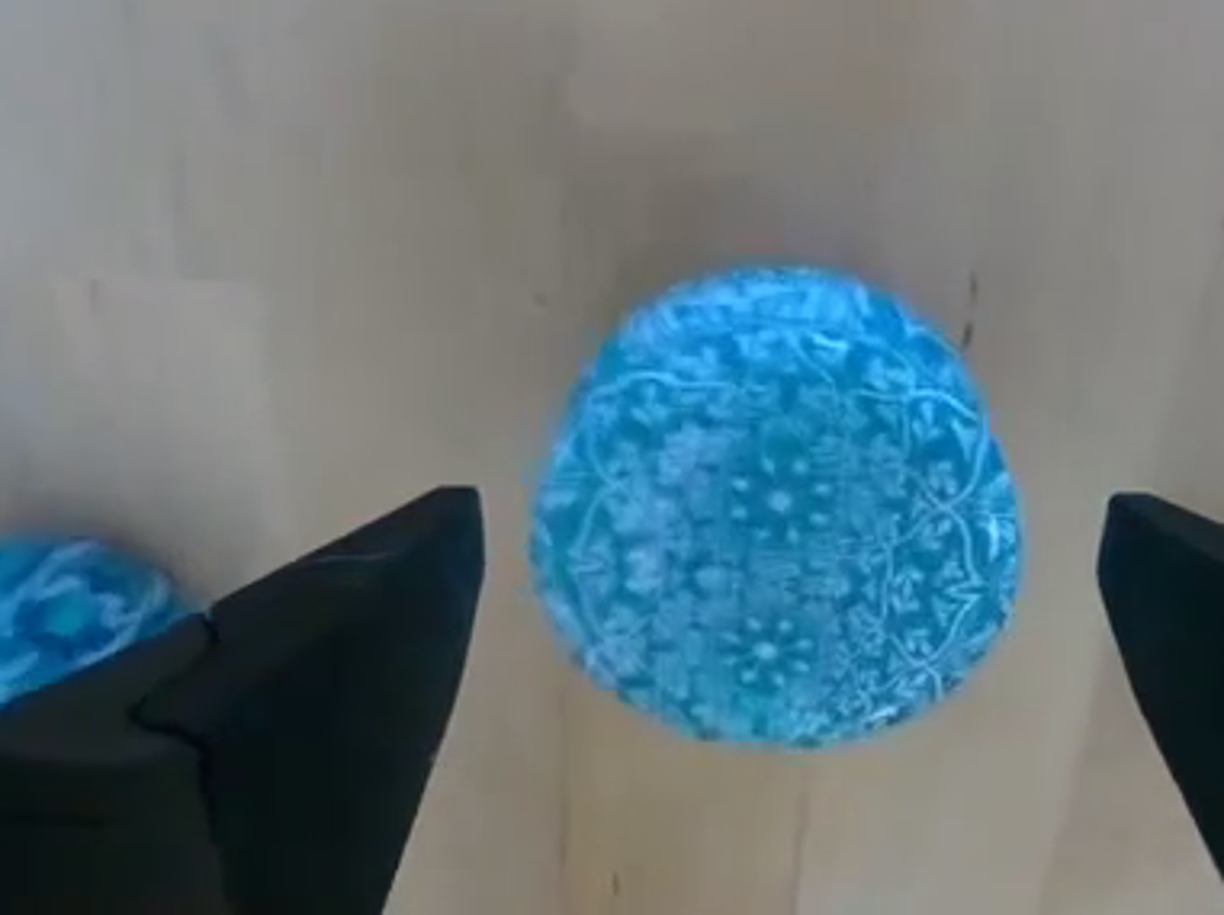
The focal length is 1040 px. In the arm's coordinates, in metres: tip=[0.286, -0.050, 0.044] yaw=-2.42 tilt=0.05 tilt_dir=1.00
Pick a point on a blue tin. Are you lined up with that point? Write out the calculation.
Blue tin: pixel (779, 502)
Spot straight below the gripper: (786, 535)
Gap right in the picture ≈ -0.001 m
Gap up in the picture ≈ 0.003 m
Picture right, in the arm's axes = (cos(yaw), sin(yaw)) = (cos(-2.42), sin(-2.42)) = (-0.751, -0.661)
Picture up, in the arm's axes = (-sin(yaw), cos(yaw)) = (0.661, -0.751)
Move = gap right × picture right + gap up × picture up = -0.001 × (-0.751, -0.661) + 0.003 × (0.661, -0.751) = (0.003, -0.002) m
Goal = tip + move = (0.286, -0.050) + (0.003, -0.002) = (0.289, -0.052) m
Distance to move = √(0.003² + (-0.002)²) = 0.004 m
Lined up (within 0.02 m)? 0.004 < 0.02, so yes
